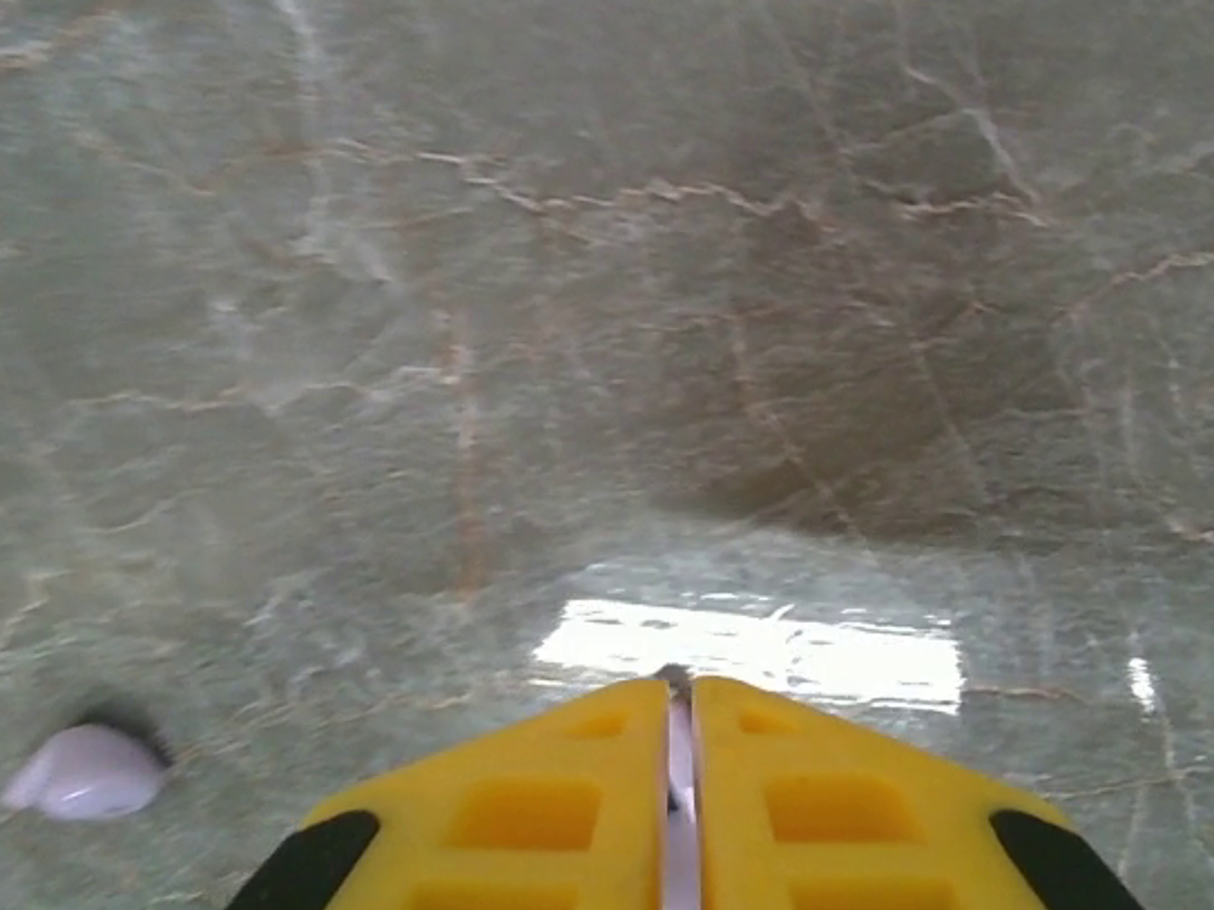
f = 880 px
Please say which way the lilac earbud must be moved horizontally for it to be centred in this photo. Return JSON. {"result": "right"}
Would the lilac earbud be too wide to fit between fingers spread 0.032 m apart? Return JSON. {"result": false}
